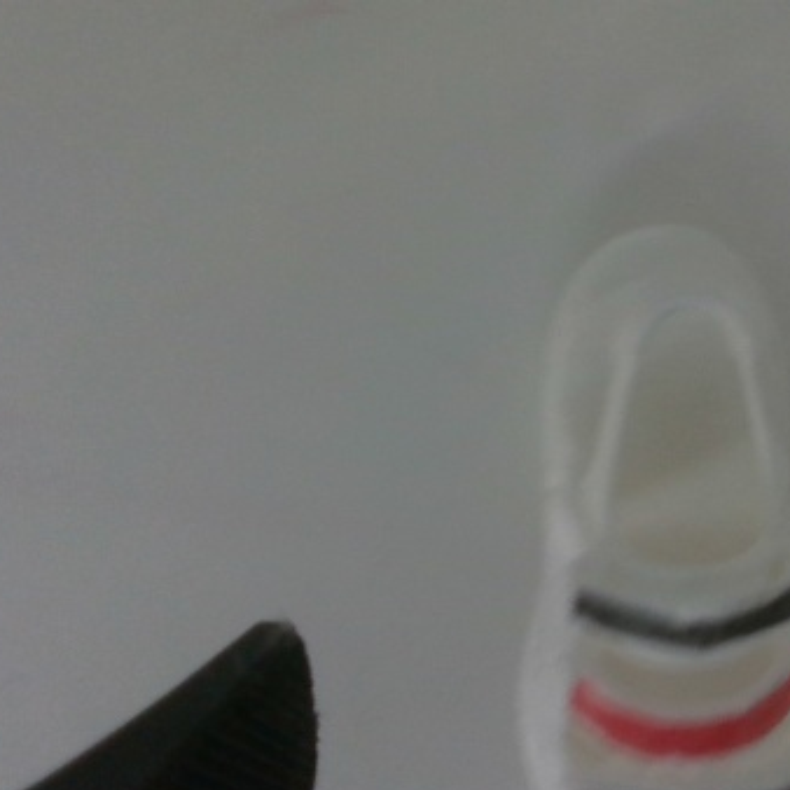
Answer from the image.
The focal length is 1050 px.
Find the distance between the shoe near (664, 697) and the camera.

Roughly 17.6 cm.

What's the horizontal offset of the shoe near (664, 697) from the tool tip in this view?

Close to 1.1 cm to the right.

